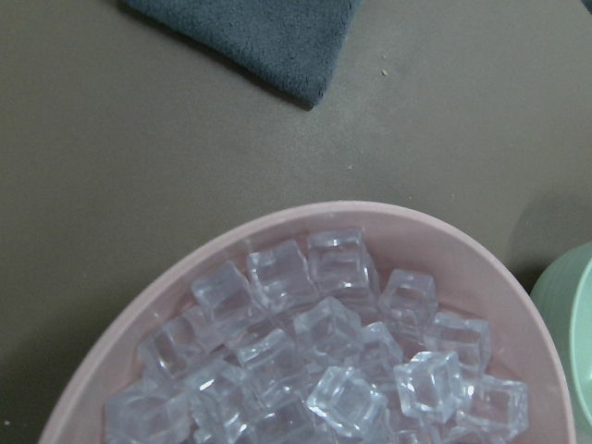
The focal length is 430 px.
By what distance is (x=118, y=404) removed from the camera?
0.160m

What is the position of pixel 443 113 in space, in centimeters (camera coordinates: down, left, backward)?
(-7.3, -10.0, -29.1)

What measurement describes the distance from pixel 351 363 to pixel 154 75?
0.172 metres

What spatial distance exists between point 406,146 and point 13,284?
229 mm

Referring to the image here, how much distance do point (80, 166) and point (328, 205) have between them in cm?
13.3

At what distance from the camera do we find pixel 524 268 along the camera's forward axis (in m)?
0.308

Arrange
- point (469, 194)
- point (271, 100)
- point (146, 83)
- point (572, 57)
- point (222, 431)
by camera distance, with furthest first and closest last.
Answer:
point (572, 57)
point (469, 194)
point (271, 100)
point (146, 83)
point (222, 431)

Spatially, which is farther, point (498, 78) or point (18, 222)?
point (498, 78)

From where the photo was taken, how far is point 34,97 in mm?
201

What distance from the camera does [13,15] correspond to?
20.0cm

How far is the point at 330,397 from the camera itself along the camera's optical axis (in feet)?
0.601

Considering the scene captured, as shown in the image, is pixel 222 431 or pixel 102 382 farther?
pixel 222 431

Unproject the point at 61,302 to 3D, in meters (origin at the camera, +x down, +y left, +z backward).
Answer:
(0.038, 0.109, -0.198)

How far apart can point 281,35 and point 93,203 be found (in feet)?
0.441

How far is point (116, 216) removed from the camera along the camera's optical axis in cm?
21.0

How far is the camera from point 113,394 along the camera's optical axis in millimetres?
160

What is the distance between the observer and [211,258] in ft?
0.439

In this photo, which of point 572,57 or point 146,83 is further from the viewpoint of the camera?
point 572,57

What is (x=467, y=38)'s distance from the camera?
11.96 inches

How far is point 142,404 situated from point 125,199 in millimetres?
99

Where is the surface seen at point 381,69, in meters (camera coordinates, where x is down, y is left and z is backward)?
(-0.097, -0.054, -0.275)

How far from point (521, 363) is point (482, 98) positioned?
0.194 meters

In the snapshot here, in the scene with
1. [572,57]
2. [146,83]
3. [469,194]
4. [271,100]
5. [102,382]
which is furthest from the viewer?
[572,57]
